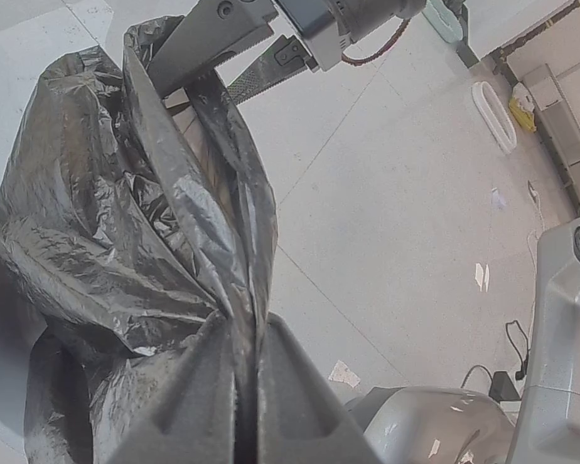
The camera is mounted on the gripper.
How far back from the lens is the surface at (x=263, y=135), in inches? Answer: 25.9 inches
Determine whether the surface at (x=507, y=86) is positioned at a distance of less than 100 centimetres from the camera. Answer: no
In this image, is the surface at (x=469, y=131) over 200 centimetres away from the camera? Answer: no
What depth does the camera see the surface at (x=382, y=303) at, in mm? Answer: 776 millimetres
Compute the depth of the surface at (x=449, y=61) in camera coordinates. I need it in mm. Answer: 1587 millimetres
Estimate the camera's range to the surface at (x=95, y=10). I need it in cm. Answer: 45.4 centimetres
